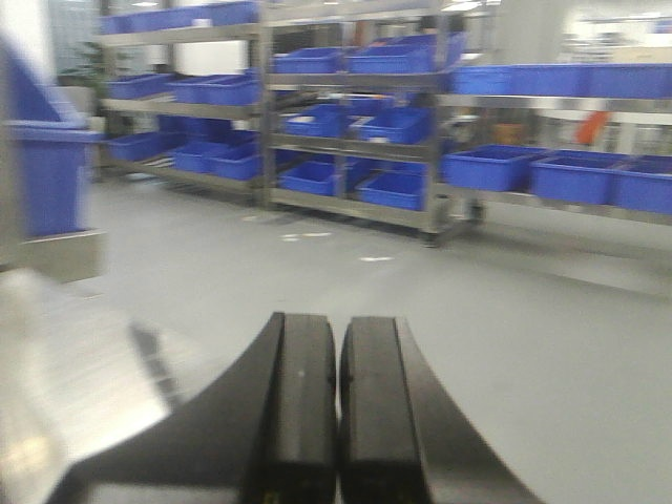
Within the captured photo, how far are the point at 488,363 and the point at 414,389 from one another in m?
1.920

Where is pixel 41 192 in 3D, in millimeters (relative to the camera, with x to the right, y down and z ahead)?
(-388, -48, 717)

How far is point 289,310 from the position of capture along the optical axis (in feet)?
7.500

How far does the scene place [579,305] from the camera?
88.15 inches

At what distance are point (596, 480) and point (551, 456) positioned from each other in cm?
12.2

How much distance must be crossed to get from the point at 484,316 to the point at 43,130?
1.908m

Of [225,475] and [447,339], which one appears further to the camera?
[447,339]

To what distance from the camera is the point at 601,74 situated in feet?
8.027

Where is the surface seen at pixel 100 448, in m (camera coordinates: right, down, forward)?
(-0.143, 0.141, 0.333)

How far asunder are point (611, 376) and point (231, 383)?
6.574 feet

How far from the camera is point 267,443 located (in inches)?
3.07

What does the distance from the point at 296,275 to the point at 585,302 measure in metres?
1.327

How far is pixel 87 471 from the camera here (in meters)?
0.062

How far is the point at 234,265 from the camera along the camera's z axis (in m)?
2.796

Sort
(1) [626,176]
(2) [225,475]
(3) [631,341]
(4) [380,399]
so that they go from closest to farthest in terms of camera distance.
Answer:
(2) [225,475]
(4) [380,399]
(3) [631,341]
(1) [626,176]

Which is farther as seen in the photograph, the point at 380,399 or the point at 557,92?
the point at 557,92

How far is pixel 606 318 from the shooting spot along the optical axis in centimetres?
210.9

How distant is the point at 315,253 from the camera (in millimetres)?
2940

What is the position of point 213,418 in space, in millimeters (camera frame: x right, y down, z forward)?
(-17, 29, 79)

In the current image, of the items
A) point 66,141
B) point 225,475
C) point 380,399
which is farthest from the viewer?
point 66,141

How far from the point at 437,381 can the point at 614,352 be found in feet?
6.876

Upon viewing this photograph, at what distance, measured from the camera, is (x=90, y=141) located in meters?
0.733

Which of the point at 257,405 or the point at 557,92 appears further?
the point at 557,92
